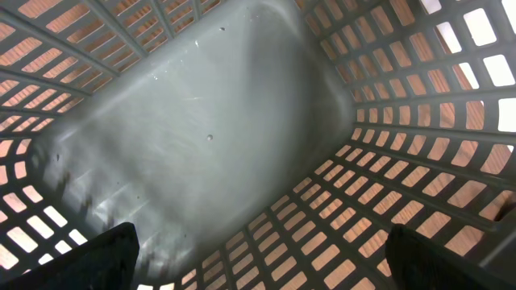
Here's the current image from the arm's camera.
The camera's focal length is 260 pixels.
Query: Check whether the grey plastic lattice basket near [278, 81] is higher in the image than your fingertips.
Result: Yes.
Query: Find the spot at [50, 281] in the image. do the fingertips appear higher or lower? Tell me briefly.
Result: The fingertips are higher in the image.
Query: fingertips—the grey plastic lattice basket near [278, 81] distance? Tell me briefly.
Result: My estimate: 268 mm.
